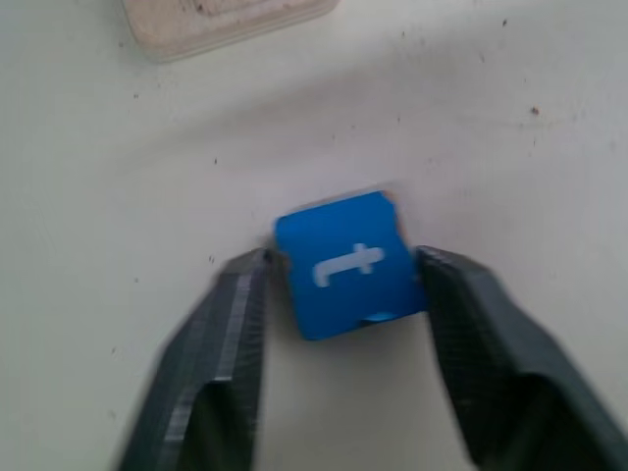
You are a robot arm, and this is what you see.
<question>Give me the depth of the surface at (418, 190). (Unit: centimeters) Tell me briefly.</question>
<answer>Looks like 10.5 cm.</answer>
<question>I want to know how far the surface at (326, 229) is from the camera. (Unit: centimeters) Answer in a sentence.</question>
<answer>Its depth is about 9.4 cm.</answer>
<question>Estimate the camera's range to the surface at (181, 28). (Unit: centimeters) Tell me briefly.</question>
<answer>10.7 cm.</answer>
